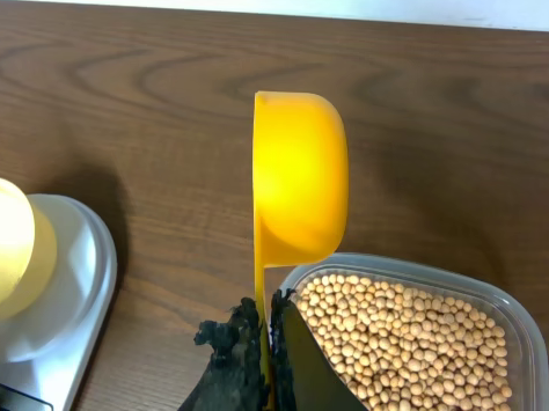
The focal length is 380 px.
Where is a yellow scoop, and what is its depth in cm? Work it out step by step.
Pixel: (300, 154)
Opposite edges: (254, 207), (346, 207)
Apparent span = 346 - 254 = 92 px
Physical span ~ 2.6 cm
Distance = focal length * physical span / apparent span = 380 * 2.6 / 92 = 10.7 cm
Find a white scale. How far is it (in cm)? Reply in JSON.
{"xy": [17, 359], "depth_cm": 29.7}
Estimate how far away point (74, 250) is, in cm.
31.3
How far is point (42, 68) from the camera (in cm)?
44.5
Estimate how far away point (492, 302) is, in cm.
23.3
